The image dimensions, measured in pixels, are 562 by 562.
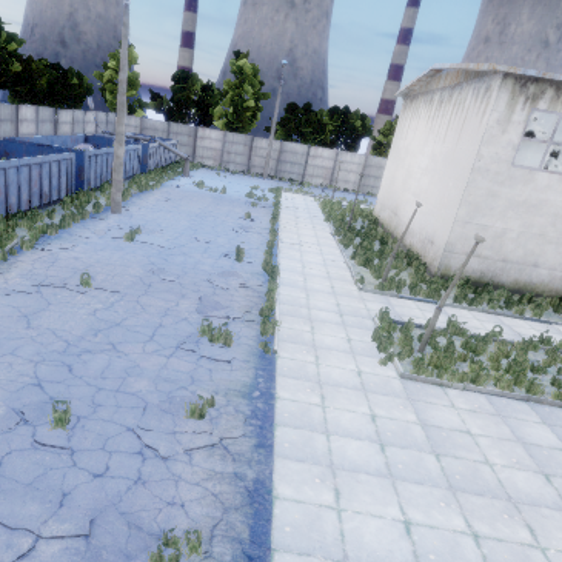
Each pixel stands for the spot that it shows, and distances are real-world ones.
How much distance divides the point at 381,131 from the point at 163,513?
56.6 m

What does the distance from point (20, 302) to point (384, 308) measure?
11.3 meters

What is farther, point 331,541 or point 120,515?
point 331,541

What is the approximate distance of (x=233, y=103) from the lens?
170 ft

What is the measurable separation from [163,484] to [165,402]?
2.17 meters

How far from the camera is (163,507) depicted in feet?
20.7

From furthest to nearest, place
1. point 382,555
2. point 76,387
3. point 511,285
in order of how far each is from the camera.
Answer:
point 511,285 → point 76,387 → point 382,555

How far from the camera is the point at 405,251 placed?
27.7 meters

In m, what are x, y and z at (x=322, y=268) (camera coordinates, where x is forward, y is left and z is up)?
(20.91, -1.60, 0.39)

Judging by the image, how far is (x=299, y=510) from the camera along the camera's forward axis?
22.5 feet

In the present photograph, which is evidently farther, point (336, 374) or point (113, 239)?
point (113, 239)

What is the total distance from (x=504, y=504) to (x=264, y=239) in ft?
58.5

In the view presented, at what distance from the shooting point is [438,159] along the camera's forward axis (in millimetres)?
25899

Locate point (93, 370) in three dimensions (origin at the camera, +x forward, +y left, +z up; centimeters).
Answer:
(943, 381, -180)

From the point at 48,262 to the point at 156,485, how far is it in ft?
35.5

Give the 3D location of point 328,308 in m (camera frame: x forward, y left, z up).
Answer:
(16.08, -1.45, -0.97)

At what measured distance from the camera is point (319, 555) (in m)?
6.13

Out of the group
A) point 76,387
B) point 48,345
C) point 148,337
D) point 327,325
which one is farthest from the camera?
point 327,325

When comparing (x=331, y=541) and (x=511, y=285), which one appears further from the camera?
(x=511, y=285)

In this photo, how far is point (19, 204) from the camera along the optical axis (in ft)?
64.5

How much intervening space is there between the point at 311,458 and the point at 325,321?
7.02 metres

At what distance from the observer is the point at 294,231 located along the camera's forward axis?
27701 millimetres

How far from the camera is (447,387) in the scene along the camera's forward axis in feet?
39.5
